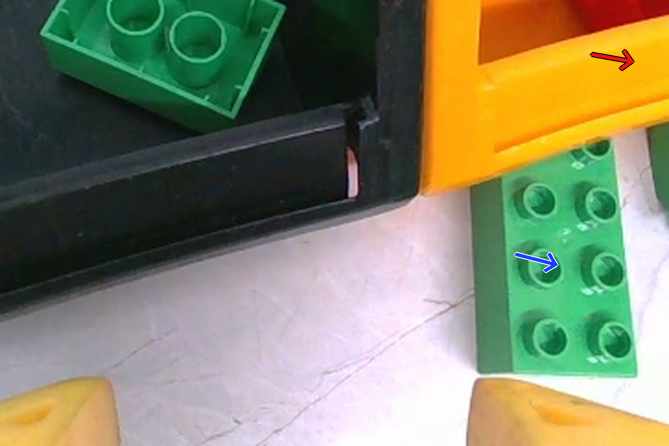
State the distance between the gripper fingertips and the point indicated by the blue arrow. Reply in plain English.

It measures 3.9 inches.

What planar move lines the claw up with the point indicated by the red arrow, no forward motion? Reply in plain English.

3.0 inches to the right and 0.7 inches up.

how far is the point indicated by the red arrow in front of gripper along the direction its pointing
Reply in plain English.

Approximately 3.4 inches.

